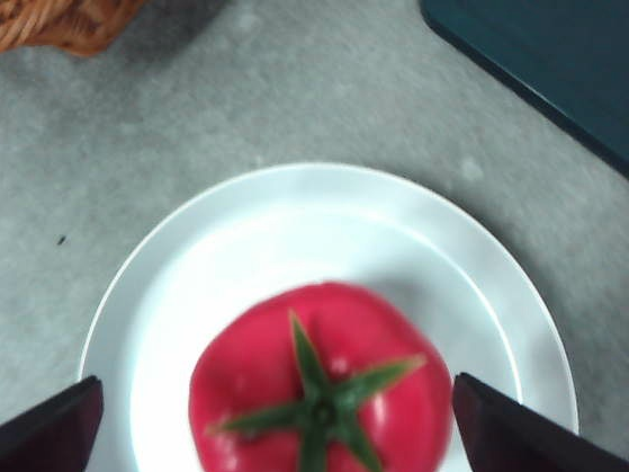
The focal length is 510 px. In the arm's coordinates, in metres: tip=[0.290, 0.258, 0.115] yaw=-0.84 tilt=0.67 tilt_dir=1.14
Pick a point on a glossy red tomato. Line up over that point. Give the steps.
Glossy red tomato: pixel (319, 406)
Spot straight below the gripper: (300, 390)
Error right in the image ~ 0.005 m
Error up in the image ~ -0.005 m
Image right, in the arm's axes = (cos(yaw), sin(yaw)) = (cos(-0.84), sin(-0.84)) = (0.667, -0.745)
Image up, in the arm's axes = (-sin(yaw), cos(yaw)) = (0.745, 0.667)
Move = error right * image right + error up * image up = 0.005 * (0.667, -0.745) + (-0.005) * (0.745, 0.667) = (0.000, -0.007) m
Goal = tip + move = (0.290, 0.258) + (0.000, -0.007) = (0.290, 0.251) m
Length of the move = sqrt(0.000**2 + (-0.007)**2) = 0.007 m
Already lined up (within 0.02 m)? 0.007 < 0.02, so yes
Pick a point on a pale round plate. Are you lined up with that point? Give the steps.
Pale round plate: pixel (246, 247)
Spot straight below the gripper: (300, 390)
Error right in the image ~ -0.038 m
Error up in the image ~ 0.058 m
Image right, in the arm's axes = (cos(yaw), sin(yaw)) = (cos(-0.84), sin(-0.84)) = (0.667, -0.745)
Image up, in the arm's axes = (-sin(yaw), cos(yaw)) = (0.745, 0.667)
Move = error right * image right + error up * image up = -0.038 * (0.667, -0.745) + 0.058 * (0.745, 0.667) = (0.018, 0.067) m
Goal = tip + move = (0.290, 0.258) + (0.018, 0.067) = (0.308, 0.325) m
Length of the move = sqrt(0.018**2 + 0.067**2) = 0.069 m
Lined up (within 0.02 m)? 0.069 >= 0.02, so no
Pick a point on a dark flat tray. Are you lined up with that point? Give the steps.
Dark flat tray: pixel (539, 55)
Spot straight below the gripper: (300, 390)
Error right in the image ~ 0.082 m
Error up in the image ~ 0.129 m
Image right, in the arm's axes = (cos(yaw), sin(yaw)) = (cos(-0.84), sin(-0.84)) = (0.667, -0.745)
Image up, in the arm's axes = (-sin(yaw), cos(yaw)) = (0.745, 0.667)
Move = error right * image right + error up * image up = 0.082 * (0.667, -0.745) + 0.129 * (0.745, 0.667) = (0.151, 0.025) m
Goal = tip + move = (0.290, 0.258) + (0.151, 0.025) = (0.441, 0.283) m
Length of the move = sqrt(0.151**2 + 0.025**2) = 0.153 m
Lined up (within 0.02 m)? 0.153 >= 0.02, so no
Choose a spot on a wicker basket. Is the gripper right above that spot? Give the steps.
Wicker basket: pixel (21, 23)
Spot straight below the gripper: (300, 390)
Error right in the image ~ -0.110 m
Error up in the image ~ 0.136 m
Image right, in the arm's axes = (cos(yaw), sin(yaw)) = (cos(-0.84), sin(-0.84)) = (0.667, -0.745)
Image up, in the arm's axes = (-sin(yaw), cos(yaw)) = (0.745, 0.667)
Move = error right * image right + error up * image up = -0.110 * (0.667, -0.745) + 0.136 * (0.745, 0.667) = (0.028, 0.173) m
Goal = tip + move = (0.290, 0.258) + (0.028, 0.173) = (0.318, 0.431) m
Length of the move = sqrt(0.028**2 + 0.173**2) = 0.175 m
Lined up (within 0.02 m)? 0.175 >= 0.02, so no
